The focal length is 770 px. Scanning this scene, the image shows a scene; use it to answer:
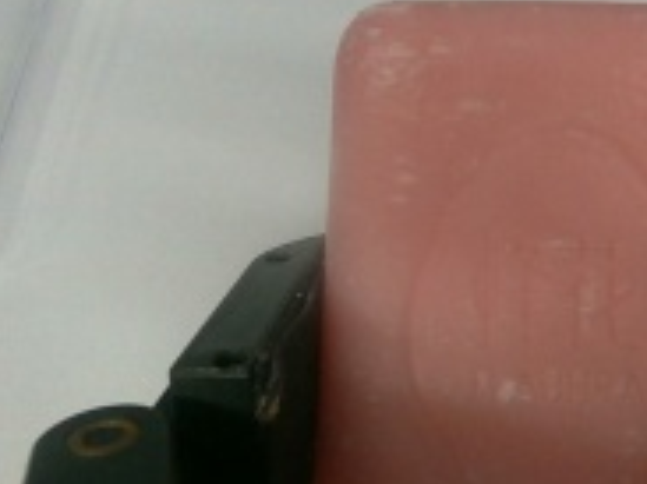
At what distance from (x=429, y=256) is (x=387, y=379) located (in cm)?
1.3

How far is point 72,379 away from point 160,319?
2.7cm

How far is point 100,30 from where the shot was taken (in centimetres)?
23.6

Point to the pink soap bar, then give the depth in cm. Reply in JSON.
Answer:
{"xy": [553, 340], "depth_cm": 6.8}

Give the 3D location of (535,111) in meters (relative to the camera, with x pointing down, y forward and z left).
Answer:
(-0.013, 0.071, -0.020)

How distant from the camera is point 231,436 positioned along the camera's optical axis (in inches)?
2.65

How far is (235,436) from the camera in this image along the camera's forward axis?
67 mm

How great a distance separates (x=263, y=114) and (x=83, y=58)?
58 millimetres

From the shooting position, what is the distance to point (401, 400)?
0.239 feet

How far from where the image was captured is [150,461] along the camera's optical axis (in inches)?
2.48

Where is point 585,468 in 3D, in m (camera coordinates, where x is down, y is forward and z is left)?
(0.021, 0.067, -0.024)

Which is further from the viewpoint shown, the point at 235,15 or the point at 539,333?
the point at 235,15

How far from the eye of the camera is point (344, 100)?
7.9 centimetres

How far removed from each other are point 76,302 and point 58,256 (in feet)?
0.047

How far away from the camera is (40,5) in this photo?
0.243 metres

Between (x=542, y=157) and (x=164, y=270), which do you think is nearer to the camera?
(x=542, y=157)

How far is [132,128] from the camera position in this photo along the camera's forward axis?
0.738ft

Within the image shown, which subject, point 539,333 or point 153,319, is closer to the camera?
point 539,333
